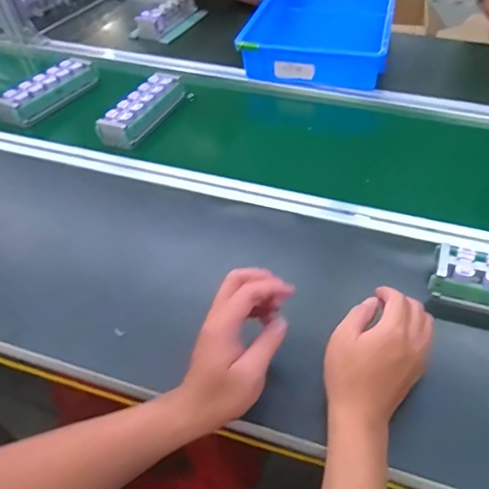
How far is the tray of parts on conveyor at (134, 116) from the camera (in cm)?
80.7
